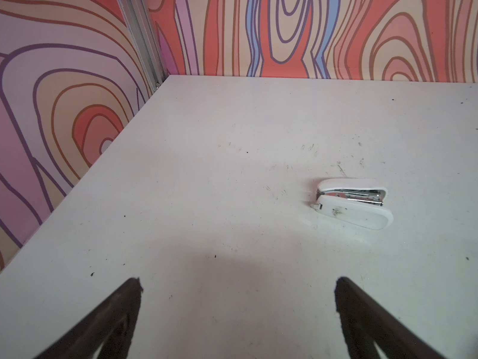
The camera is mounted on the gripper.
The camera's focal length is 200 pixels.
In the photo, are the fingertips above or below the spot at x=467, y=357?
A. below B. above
B
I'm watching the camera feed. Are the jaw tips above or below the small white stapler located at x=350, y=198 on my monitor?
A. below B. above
A
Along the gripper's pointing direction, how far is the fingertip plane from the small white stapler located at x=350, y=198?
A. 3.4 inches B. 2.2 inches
A
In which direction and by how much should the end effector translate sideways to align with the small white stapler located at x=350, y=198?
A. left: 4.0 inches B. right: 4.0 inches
B
